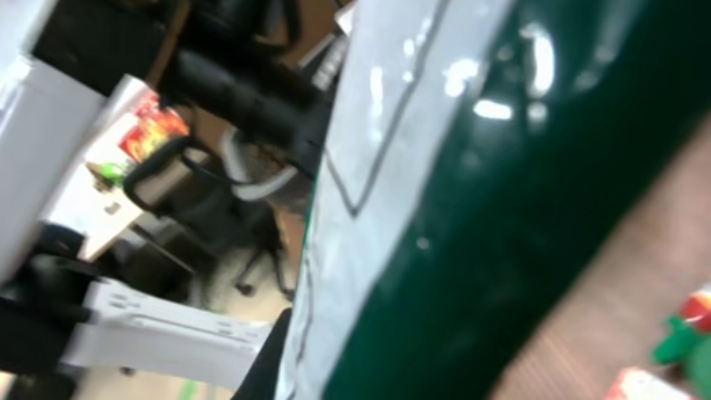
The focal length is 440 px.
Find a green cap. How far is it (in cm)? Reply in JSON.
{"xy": [677, 345], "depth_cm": 36.9}
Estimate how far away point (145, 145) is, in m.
2.209
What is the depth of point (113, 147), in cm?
234.2
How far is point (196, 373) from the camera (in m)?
0.408
